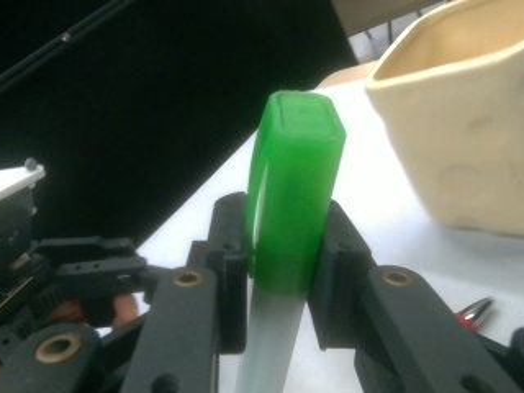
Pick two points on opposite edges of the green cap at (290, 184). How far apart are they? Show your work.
True size ≈ 4.8 cm
Opposite edges: (266, 288), (311, 94)
Size in pixels = √((311 − 266)² + (288 − 94)²) = 199 px
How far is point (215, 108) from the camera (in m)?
1.380
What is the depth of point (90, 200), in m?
1.184
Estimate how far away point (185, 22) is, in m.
1.304
